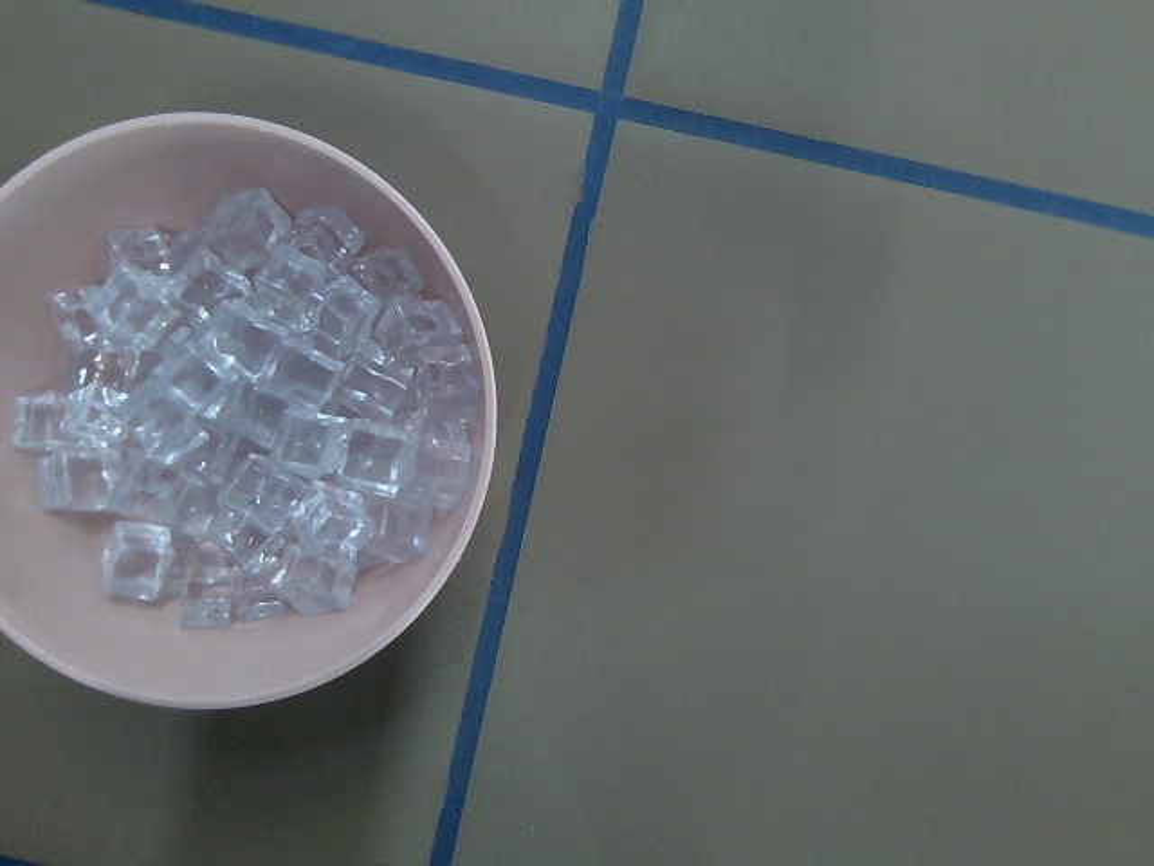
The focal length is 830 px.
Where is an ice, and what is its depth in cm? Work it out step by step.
Pixel: (137, 554)
Edges: (132, 600), (141, 524)
Apparent size = sqrt((141 - 132)^2 + (600 - 524)^2) = 77 px
Real size ≈ 3.0 cm
Distance = focal length * real size / apparent size = 830 * 3.0 / 77 = 32.3 cm
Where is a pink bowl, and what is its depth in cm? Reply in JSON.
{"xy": [157, 170], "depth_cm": 30.4}
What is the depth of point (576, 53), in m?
0.37
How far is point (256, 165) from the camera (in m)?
0.31
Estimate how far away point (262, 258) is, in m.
0.33
